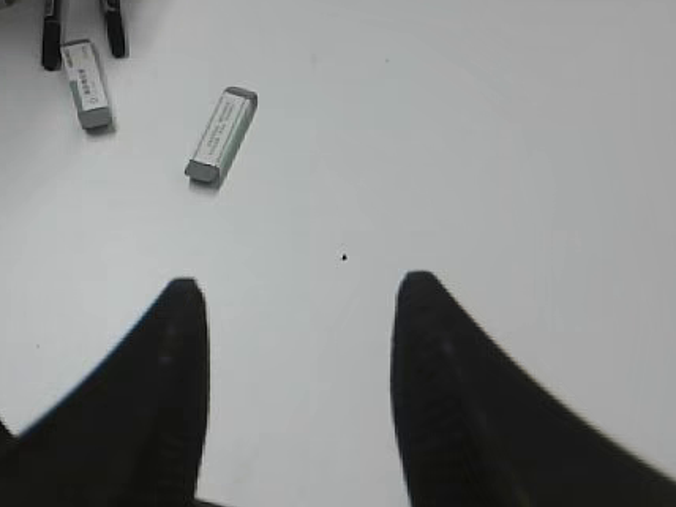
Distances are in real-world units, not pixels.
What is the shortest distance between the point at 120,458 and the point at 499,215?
31.6cm

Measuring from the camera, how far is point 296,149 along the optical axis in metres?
0.38

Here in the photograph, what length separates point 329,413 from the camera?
0.32m

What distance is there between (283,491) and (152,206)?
0.14 metres

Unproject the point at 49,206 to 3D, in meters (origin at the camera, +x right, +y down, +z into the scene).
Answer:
(-0.133, -0.022, 0.354)

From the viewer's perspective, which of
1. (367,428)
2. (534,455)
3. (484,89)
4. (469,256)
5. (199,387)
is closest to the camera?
(534,455)

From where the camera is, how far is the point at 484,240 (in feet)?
1.20

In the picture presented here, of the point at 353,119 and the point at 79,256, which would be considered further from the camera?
the point at 353,119

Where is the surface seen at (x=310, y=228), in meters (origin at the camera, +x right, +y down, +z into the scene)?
(-0.013, -0.012, 0.361)

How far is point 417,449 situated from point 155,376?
0.04 metres

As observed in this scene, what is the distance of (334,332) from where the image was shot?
33.9cm

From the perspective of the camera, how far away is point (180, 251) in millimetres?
350

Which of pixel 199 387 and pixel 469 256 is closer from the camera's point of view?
pixel 199 387

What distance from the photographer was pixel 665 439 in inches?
13.05

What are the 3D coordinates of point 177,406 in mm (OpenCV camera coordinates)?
(-19, 18, 96)

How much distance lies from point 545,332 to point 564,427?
0.27 m

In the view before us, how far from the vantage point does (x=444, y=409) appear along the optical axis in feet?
0.31

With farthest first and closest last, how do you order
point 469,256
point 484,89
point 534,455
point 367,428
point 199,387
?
point 484,89, point 469,256, point 367,428, point 199,387, point 534,455

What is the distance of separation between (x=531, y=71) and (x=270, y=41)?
14.1 centimetres

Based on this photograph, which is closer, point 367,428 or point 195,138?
point 367,428

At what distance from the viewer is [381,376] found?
33.2cm

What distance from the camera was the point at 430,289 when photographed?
0.12 m

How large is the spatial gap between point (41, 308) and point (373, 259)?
0.15 metres
